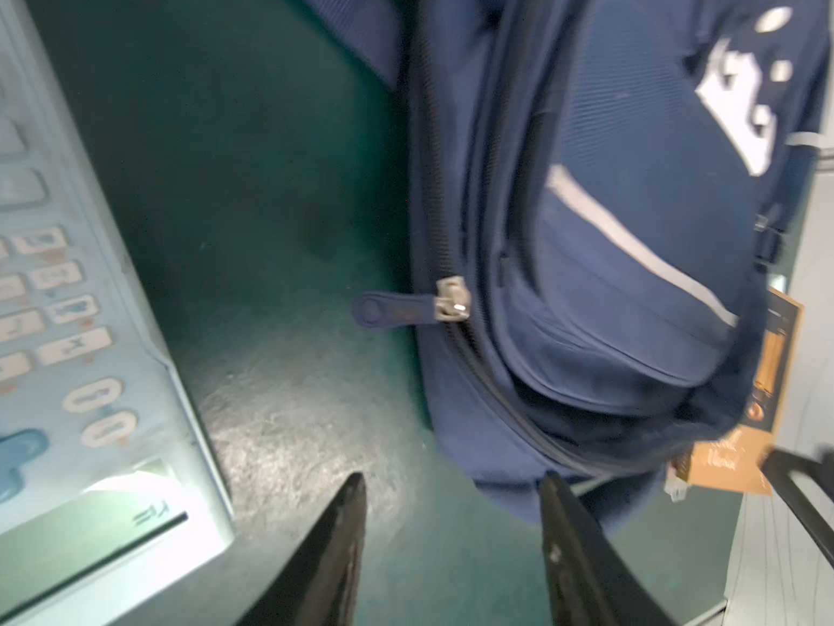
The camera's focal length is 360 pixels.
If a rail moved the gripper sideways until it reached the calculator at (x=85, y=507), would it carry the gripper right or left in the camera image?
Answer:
Left.
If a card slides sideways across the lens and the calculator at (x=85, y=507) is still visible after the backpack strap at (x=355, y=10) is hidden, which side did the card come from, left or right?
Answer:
Right.
